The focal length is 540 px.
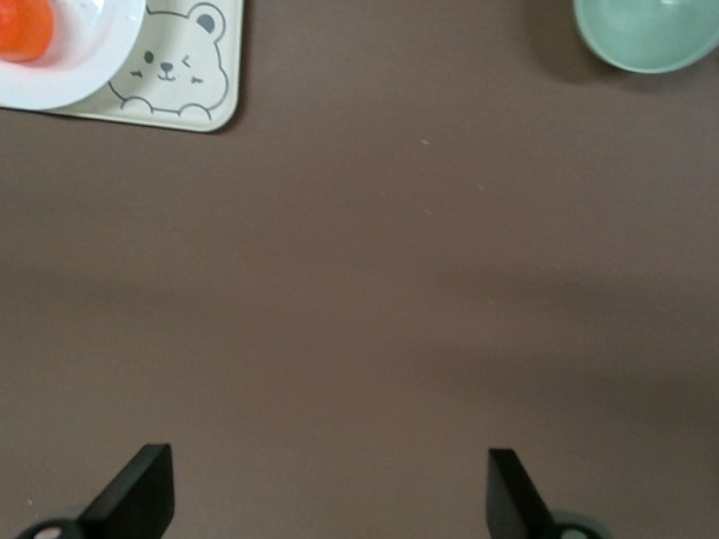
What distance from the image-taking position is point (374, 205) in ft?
1.66

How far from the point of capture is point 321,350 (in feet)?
1.79

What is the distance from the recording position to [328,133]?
493mm

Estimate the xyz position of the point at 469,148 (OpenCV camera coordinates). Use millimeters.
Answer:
(100, -110, 483)

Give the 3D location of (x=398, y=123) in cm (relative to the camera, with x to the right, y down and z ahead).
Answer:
(3.6, -13.2, 48.4)

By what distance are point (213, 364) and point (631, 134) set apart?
18.05 inches

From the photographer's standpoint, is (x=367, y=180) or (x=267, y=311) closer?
(x=367, y=180)

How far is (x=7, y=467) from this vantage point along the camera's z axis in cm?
61.9

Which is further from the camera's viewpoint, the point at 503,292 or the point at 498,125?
the point at 503,292

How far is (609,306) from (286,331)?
1.032ft

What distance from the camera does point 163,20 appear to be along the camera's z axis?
483mm

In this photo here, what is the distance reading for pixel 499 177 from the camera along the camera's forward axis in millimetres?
486

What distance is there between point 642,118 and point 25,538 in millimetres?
509

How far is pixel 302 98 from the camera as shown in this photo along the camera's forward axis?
19.21 inches

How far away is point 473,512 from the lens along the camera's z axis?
0.57 meters

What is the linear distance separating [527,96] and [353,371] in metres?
0.31

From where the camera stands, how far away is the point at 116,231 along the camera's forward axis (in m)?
0.54

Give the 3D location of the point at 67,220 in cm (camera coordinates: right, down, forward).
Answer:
(-29.3, -4.9, 53.9)

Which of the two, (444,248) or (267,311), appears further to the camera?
(267,311)

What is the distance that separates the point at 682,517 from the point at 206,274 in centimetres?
55.1

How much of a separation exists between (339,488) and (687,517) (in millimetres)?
366
